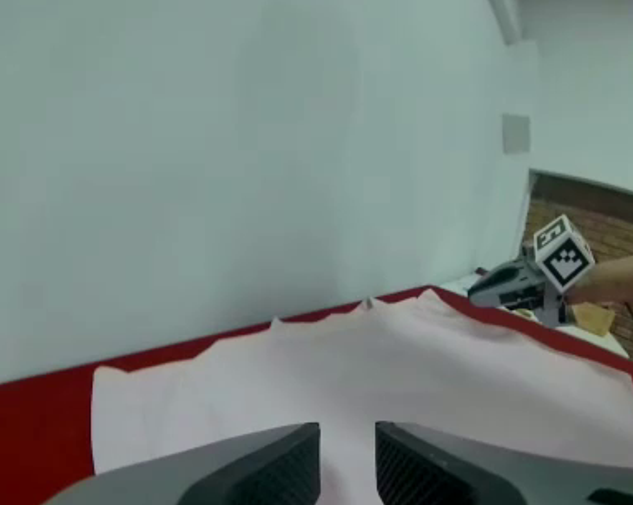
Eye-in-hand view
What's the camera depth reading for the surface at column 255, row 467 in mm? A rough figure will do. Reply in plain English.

Approximately 58 millimeters.

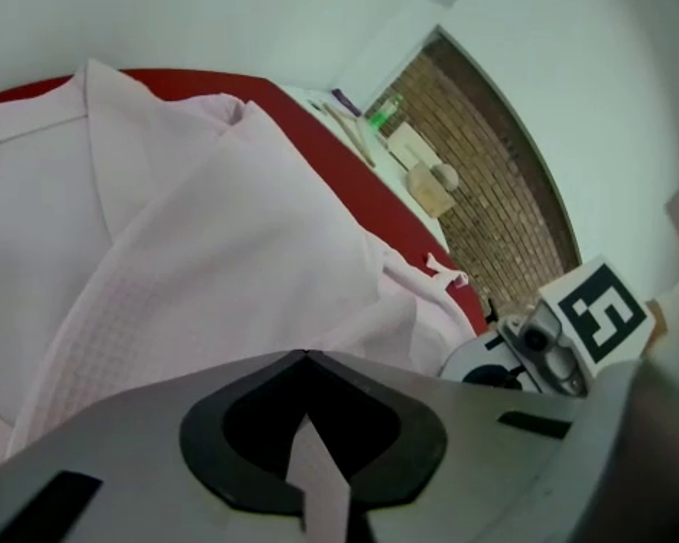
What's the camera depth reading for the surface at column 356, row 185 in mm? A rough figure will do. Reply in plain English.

Approximately 334 millimeters.

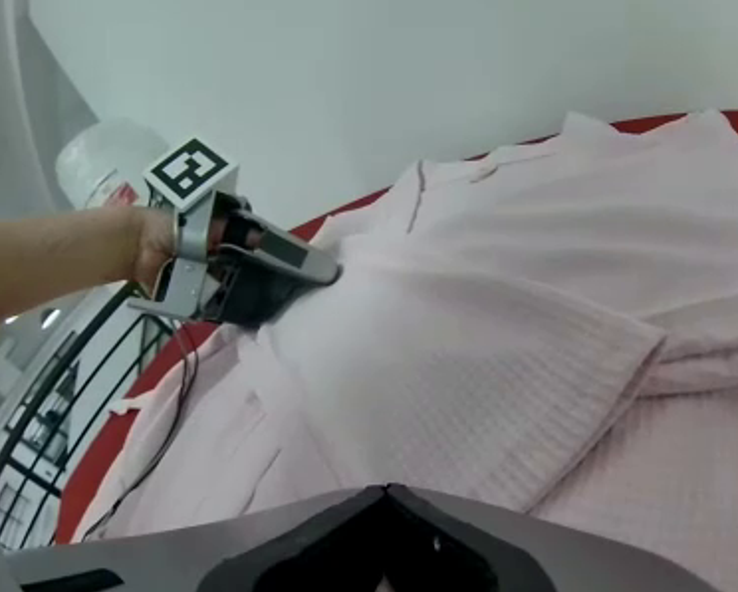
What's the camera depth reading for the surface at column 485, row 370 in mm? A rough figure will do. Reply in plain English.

Approximately 115 millimeters.

